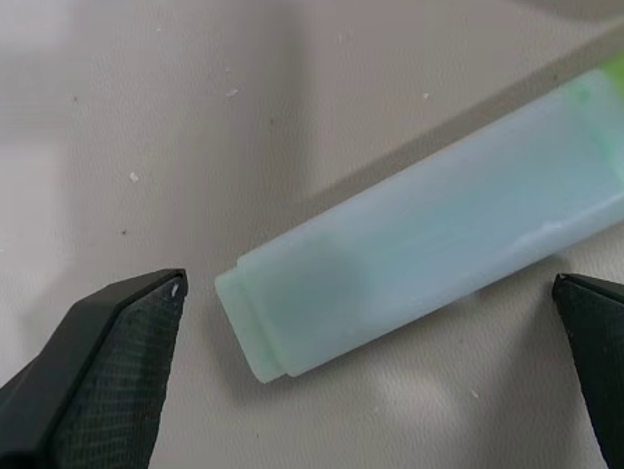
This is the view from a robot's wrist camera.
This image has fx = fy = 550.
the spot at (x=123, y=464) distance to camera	3 inches
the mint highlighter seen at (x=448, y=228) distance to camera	4 inches
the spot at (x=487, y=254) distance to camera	3 inches
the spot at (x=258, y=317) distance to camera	4 inches
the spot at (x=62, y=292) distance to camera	5 inches
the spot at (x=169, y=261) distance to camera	5 inches
